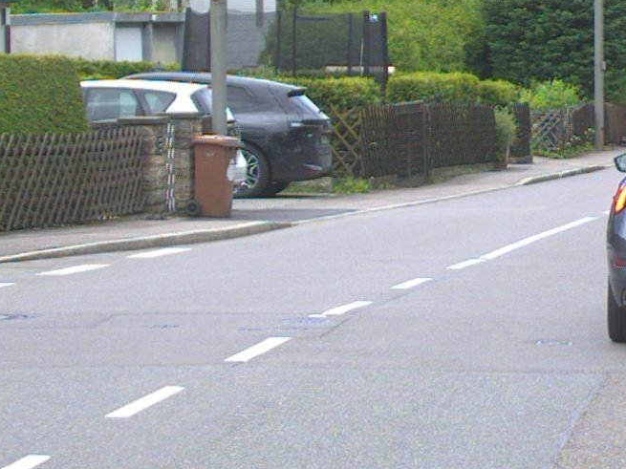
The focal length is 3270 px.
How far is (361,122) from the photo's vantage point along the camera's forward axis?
47.9 metres

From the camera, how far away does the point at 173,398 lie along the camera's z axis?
52.1 feet

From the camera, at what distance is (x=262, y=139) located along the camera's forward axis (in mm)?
37250

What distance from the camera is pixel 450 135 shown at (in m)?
53.1

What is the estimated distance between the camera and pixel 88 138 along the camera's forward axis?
3471 centimetres

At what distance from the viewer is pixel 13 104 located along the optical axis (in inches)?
1287

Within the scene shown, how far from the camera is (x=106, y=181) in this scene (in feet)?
110

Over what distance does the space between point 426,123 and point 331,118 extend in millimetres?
5699

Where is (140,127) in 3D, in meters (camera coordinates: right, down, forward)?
(-2.00, -1.25, 38.40)

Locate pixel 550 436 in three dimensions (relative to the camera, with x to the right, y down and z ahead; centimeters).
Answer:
(106, 89, 1462)

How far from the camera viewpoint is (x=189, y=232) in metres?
31.5

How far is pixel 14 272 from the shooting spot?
26.5 meters

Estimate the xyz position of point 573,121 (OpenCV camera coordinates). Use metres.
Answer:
(5.67, -2.42, 70.99)
